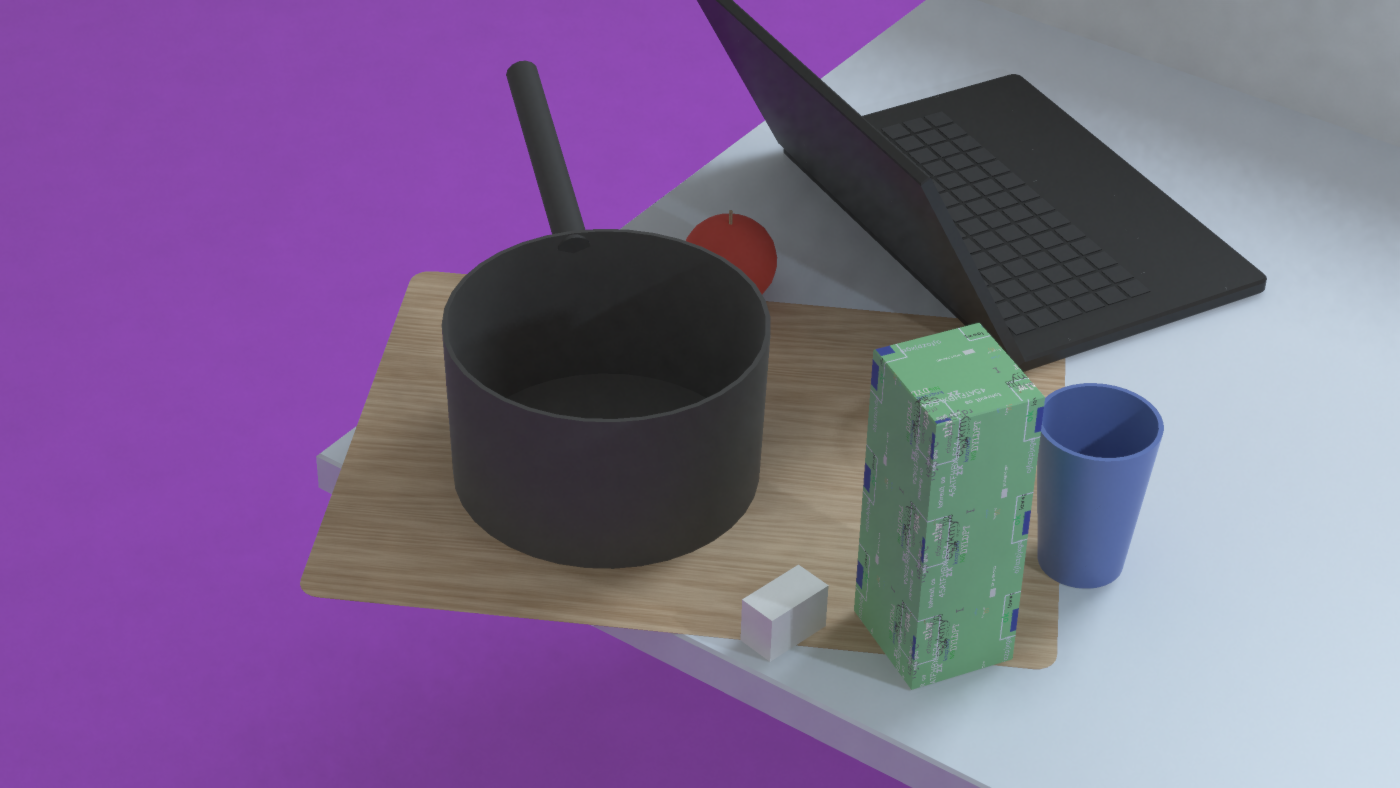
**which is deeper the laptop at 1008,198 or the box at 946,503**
The laptop.

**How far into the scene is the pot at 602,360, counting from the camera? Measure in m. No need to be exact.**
1.8 m.

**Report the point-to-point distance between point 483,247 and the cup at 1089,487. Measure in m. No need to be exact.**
1.6 m.

